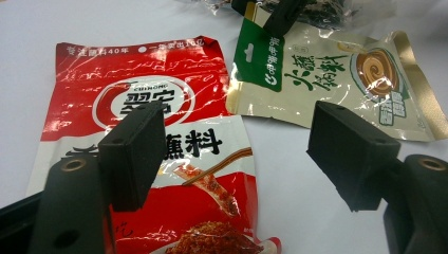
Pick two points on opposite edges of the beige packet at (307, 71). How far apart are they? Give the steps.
Actual size: about 17.4 cm
Edge pixels: (234, 59), (432, 93)
Size in pixels = sqrt((432 - 234)^2 + (93 - 59)^2) = 201 px
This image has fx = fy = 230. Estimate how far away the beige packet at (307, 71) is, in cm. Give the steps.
Depth = focal length * actual size / size in pixels = 230 * 17.4 / 201 = 19.9 cm
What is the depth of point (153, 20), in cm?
28.7
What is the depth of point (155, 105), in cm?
10.4
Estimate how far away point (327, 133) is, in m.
0.091
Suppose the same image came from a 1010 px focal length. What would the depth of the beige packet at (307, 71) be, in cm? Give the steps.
Depth = focal length * actual size / size in pixels = 1010 * 17.4 / 201 = 87.4 cm
